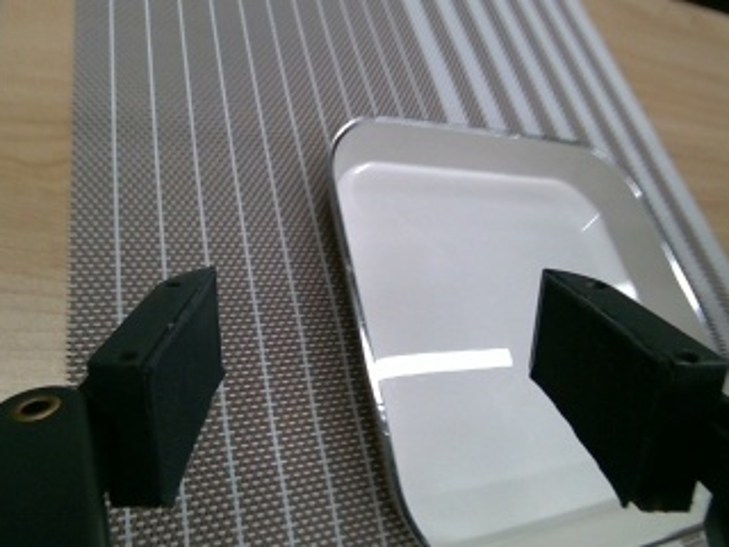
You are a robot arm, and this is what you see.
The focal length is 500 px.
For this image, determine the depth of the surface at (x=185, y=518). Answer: roughly 11.7 centimeters
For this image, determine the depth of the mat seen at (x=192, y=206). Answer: roughly 15.4 centimeters
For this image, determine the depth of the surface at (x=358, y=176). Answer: roughly 18.8 centimeters
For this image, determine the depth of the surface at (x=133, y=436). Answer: roughly 6.5 centimeters
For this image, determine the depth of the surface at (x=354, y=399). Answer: roughly 14.8 centimeters
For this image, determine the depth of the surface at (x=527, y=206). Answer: roughly 22.1 centimeters
